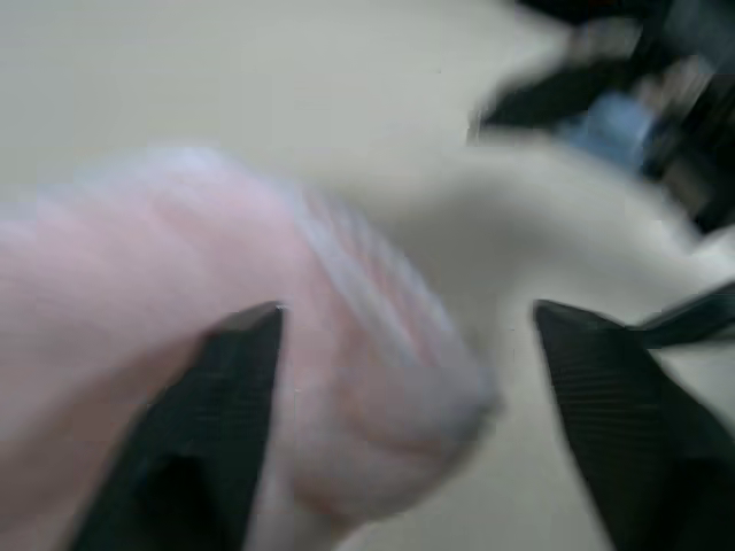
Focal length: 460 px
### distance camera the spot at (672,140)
Approximately 14.4 cm.

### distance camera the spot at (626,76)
Approximately 14.1 cm.

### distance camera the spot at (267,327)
Approximately 9.1 cm.

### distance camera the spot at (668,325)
Approximately 11.6 cm.

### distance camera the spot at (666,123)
Approximately 14.5 cm.

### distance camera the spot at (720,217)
Approximately 14.3 cm.

